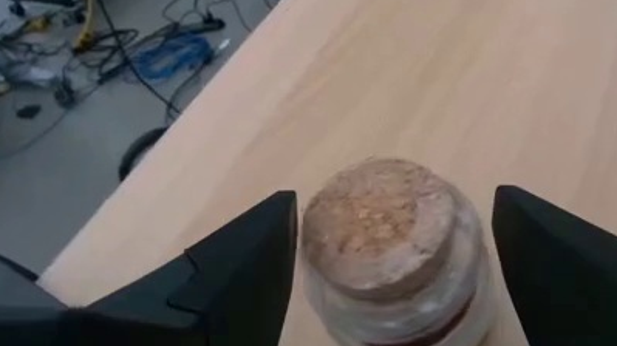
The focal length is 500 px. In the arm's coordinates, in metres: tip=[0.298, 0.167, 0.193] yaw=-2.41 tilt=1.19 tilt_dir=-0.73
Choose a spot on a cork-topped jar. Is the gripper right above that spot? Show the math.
Cork-topped jar: pixel (392, 251)
Spot straight below the gripper: (402, 210)
Offset right in the picture ≈ 0.001 m
Offset up in the picture ≈ -0.020 m
Picture right, in the arm's axes = (cos(yaw), sin(yaw)) = (cos(-2.41), sin(-2.41)) = (-0.744, -0.668)
Picture up, in the arm's axes = (-sin(yaw), cos(yaw)) = (0.668, -0.744)
Move = offset right × picture right + offset up × picture up = 0.001 × (-0.744, -0.668) + (-0.020) × (0.668, -0.744) = (-0.014, 0.014) m
Target = tip + move = (0.298, 0.167) + (-0.014, 0.014) = (0.284, 0.181) m
Distance to move = √((-0.014)² + 0.014²) = 0.01980 m
Lined up (within 0.02 m)? 0.01980 < 0.02, so yes
